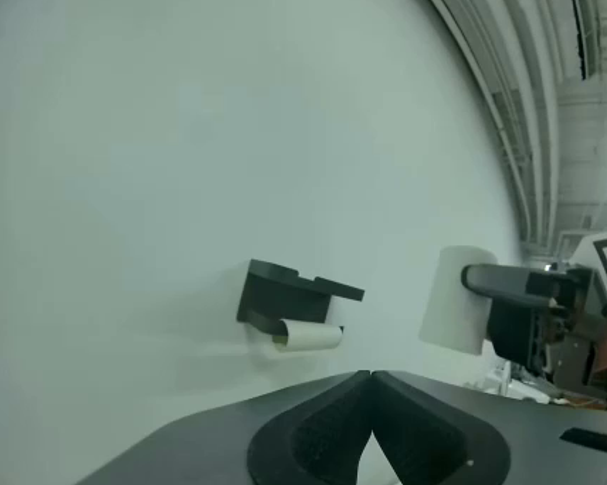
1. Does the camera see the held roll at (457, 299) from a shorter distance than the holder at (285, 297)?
Yes.
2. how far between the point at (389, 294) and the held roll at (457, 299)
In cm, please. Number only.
37.7
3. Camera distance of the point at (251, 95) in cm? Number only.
33.3
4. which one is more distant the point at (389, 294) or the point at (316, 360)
point at (389, 294)
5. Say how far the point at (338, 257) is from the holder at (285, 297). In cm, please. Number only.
13.7
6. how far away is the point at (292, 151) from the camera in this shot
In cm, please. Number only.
37.5
